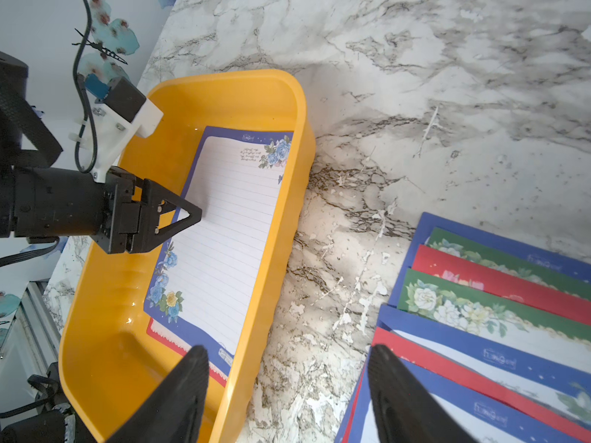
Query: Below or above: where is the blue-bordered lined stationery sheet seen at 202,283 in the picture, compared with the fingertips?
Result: Above
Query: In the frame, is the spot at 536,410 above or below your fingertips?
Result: Below
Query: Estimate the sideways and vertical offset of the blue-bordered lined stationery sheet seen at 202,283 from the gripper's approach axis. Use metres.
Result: Left by 0.095 metres and down by 0.105 metres
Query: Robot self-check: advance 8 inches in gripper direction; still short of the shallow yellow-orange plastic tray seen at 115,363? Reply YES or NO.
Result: NO
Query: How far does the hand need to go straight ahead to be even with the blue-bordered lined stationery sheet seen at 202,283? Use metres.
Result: 0.166 metres
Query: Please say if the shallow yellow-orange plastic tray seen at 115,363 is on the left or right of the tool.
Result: Left
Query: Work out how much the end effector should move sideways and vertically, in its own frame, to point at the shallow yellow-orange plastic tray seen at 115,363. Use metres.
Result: Left by 0.206 metres and down by 0.196 metres
